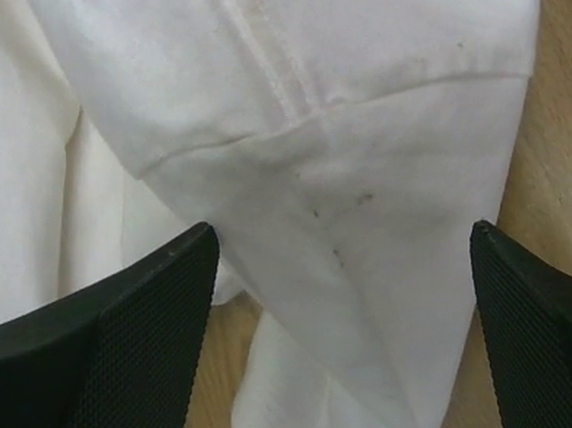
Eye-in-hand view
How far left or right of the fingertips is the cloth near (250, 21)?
left 1.9 centimetres
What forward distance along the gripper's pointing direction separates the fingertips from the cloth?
2.7 centimetres
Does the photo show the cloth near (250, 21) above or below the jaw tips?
above
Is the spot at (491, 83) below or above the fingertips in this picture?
above
